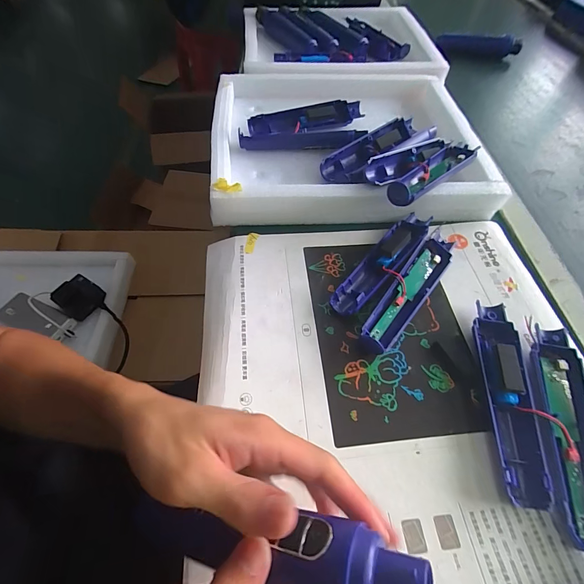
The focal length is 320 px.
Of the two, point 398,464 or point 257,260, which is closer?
point 398,464

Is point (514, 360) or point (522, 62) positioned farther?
point (522, 62)

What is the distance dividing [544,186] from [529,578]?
19.09 inches

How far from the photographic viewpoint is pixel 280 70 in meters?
0.522

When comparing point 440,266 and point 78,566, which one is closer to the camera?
point 78,566

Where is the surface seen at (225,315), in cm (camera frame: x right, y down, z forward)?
(-6.7, 2.4, 32.2)

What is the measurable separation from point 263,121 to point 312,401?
0.386m

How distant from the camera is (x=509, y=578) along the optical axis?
0.218 meters

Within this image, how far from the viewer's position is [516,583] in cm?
21.7

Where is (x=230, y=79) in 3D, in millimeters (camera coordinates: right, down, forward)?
(-97, -336, 502)

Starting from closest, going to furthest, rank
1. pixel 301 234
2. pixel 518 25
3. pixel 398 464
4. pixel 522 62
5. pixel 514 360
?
pixel 398 464, pixel 514 360, pixel 301 234, pixel 522 62, pixel 518 25

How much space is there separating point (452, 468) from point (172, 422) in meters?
0.220

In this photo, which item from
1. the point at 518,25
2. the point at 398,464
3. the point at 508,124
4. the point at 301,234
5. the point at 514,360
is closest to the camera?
the point at 398,464

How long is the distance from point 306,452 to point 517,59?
38.25 inches

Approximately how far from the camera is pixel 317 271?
35.5cm

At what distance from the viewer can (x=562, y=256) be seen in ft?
1.273

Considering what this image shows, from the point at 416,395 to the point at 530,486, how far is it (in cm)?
9.8

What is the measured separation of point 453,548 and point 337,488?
13.4cm

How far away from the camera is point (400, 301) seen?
31.9 centimetres

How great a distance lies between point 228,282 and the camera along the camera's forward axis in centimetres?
34.3

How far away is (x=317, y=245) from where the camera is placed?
0.378 meters

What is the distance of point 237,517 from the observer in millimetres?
142

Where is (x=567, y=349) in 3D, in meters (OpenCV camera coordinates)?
(0.251, 0.052, 0.289)
